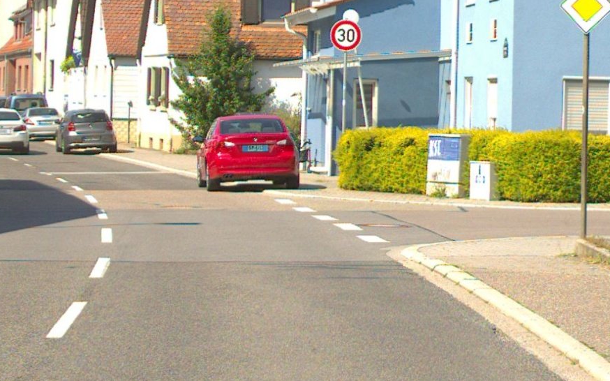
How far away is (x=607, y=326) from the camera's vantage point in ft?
53.0

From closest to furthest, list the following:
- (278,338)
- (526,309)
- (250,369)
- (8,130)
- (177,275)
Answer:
1. (250,369)
2. (278,338)
3. (526,309)
4. (177,275)
5. (8,130)

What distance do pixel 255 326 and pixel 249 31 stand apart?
5957 centimetres

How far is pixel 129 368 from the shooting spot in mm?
13993

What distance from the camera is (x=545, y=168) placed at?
4053cm

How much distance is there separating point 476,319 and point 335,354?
2603 mm

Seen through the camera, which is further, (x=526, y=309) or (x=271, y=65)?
(x=271, y=65)

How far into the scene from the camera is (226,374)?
44.6 feet

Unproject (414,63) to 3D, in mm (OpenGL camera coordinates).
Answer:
(2557, 2927, -55509)

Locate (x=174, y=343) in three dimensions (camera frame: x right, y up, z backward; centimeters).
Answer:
(-84, -98, -1542)

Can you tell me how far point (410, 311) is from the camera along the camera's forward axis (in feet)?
58.6

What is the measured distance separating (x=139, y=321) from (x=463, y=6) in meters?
39.1

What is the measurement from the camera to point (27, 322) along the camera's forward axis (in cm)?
1695

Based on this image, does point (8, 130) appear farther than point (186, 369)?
Yes

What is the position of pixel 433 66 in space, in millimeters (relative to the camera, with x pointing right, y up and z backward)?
(2977, 2858, -55530)

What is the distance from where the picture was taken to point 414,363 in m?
14.2

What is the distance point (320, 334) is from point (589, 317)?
2.10 m

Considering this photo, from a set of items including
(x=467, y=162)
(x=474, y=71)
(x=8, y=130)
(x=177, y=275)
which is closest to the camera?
(x=177, y=275)

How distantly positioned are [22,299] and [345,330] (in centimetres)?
382

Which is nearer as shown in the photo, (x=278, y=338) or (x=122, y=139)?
(x=278, y=338)

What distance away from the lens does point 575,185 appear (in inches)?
1586

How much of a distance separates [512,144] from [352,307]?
2342 centimetres

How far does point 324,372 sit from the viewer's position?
44.5 feet
